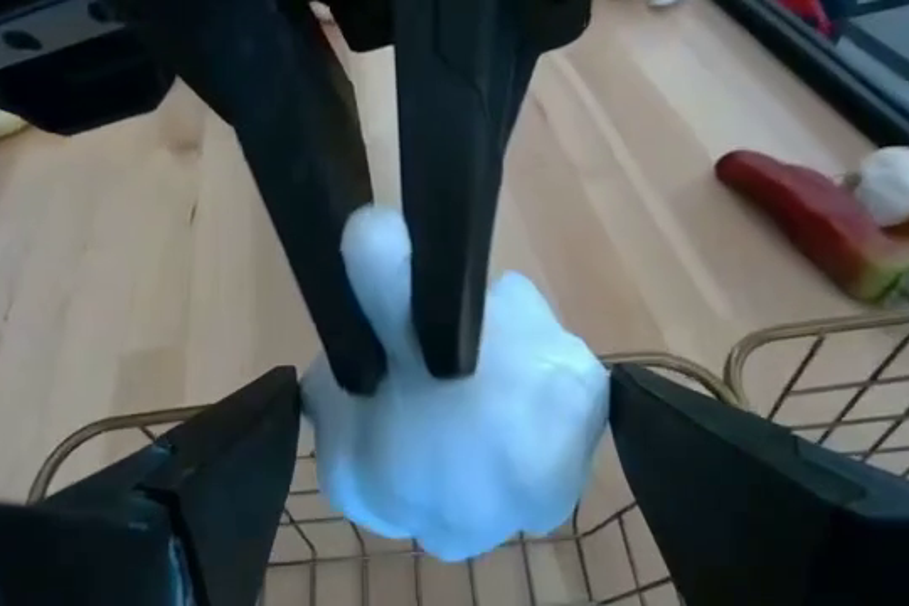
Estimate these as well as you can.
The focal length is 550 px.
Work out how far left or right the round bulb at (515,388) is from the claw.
right by 0.8 cm

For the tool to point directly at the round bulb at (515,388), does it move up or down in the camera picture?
up

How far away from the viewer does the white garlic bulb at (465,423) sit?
8.5 cm

